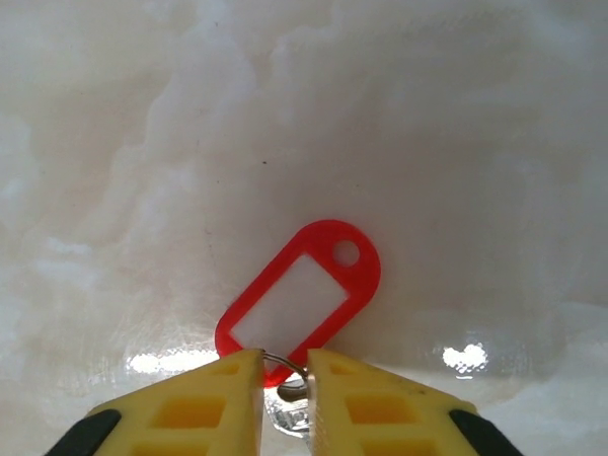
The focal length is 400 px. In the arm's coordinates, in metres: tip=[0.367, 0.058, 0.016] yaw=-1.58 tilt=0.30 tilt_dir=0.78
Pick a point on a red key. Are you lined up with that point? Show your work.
Red key: pixel (299, 299)
Spot straight below the gripper: (292, 351)
Offset right in the image ≈ 0.002 m
Offset up in the image ≈ 0.014 m
Image right, in the arm's axes = (cos(yaw), sin(yaw)) = (cos(-1.58), sin(-1.58)) = (-0.009, -1.000)
Image up, in the arm's axes = (-sin(yaw), cos(yaw)) = (1.000, -0.009)
Move = offset right × image right + offset up × image up = 0.002 × (-0.009, -1.000) + 0.014 × (1.000, -0.009) = (0.014, -0.002) m
New position = tip + move = (0.367, 0.058) + (0.014, -0.002) = (0.381, 0.056) m
Length of the move = √(0.014² + (-0.002)²) = 0.014 m
Lined up (within 0.02 m)? 0.014 < 0.02, so yes
